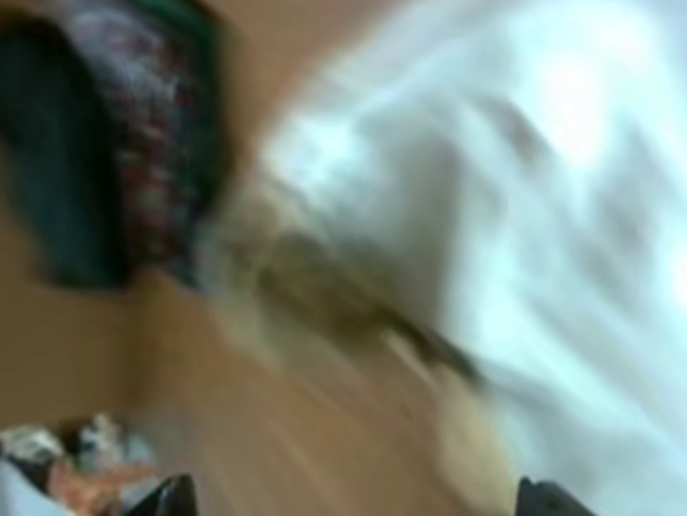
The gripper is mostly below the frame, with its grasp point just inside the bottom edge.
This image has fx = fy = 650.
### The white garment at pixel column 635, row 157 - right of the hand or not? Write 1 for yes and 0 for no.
1

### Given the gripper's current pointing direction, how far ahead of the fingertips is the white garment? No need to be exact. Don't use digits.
ten centimetres

